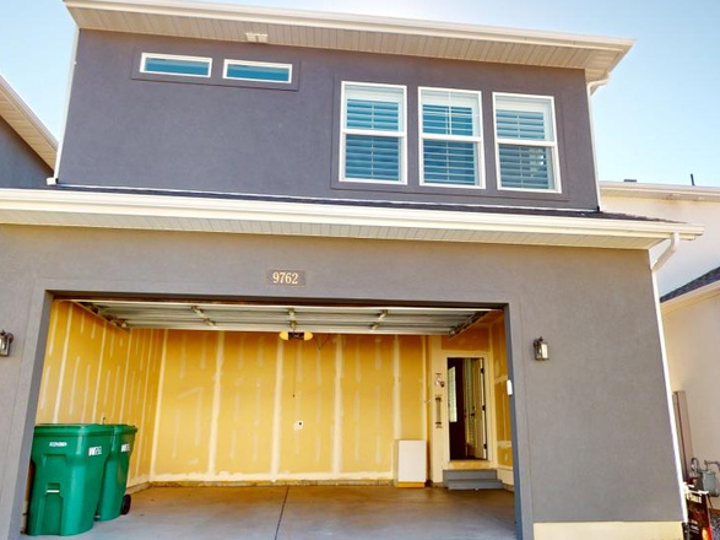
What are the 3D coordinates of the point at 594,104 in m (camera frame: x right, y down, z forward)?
(3.30, -2.30, 7.27)

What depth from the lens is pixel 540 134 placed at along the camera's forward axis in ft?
22.5

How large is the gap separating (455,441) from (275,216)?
7.20m

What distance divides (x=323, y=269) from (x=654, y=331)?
3665mm

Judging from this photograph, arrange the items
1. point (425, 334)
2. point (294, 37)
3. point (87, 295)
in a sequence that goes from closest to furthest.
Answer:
1. point (87, 295)
2. point (294, 37)
3. point (425, 334)

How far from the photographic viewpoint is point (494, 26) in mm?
6635

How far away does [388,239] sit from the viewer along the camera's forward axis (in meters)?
5.64

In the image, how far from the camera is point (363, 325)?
26.7ft

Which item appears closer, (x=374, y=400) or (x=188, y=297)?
(x=188, y=297)

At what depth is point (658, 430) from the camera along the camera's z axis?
5.33m

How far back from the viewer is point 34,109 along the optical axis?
9.41 meters

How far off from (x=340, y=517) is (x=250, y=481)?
3261 millimetres

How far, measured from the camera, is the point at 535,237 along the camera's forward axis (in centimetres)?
562

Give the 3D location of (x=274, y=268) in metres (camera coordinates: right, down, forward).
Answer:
(-0.87, -0.01, 5.51)

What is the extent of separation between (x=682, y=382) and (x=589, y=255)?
3.18 metres

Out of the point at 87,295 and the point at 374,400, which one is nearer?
the point at 87,295

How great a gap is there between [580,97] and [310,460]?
23.8 ft

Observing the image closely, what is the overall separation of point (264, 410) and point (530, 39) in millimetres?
7236

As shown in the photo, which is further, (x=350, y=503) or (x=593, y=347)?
(x=350, y=503)

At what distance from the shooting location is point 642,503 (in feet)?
16.9

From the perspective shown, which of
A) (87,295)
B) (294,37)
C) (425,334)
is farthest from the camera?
(425,334)

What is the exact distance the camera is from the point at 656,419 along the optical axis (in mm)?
5355

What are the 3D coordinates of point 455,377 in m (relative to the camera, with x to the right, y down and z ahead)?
(1.99, 2.20, 10.66)
